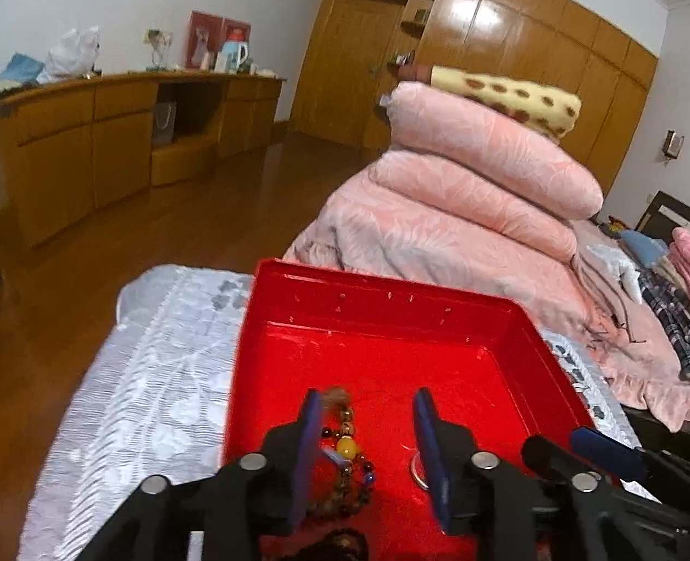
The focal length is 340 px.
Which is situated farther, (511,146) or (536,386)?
(511,146)

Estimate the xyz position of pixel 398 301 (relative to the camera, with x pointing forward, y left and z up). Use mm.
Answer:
(293, -46, -18)

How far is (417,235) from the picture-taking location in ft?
2.371

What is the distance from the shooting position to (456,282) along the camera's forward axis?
708 mm

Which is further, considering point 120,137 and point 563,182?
point 120,137

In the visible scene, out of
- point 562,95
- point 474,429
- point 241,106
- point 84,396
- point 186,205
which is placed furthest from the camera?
point 241,106

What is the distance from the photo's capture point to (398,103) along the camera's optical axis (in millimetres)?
776

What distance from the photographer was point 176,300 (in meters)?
0.289

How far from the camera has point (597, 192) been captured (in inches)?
28.56

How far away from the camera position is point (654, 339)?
2.177 ft

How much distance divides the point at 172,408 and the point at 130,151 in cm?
154.3

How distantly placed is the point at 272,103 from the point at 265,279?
2.578 metres

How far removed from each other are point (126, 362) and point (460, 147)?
81.7 centimetres

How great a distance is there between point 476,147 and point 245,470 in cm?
85.6

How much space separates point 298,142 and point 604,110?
3.074 metres

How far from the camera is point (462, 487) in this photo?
0.220 feet

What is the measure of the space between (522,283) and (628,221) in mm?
2614

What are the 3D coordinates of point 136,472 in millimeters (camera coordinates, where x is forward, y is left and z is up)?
(152, 130, -111)

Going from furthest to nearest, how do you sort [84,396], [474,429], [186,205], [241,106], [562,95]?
[241,106] → [186,205] → [562,95] → [474,429] → [84,396]

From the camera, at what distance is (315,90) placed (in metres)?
3.388

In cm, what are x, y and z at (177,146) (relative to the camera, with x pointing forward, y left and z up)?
(157.7, 91.7, 74.4)

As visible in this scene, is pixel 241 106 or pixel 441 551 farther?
pixel 241 106

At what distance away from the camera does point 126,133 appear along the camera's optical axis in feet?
3.885
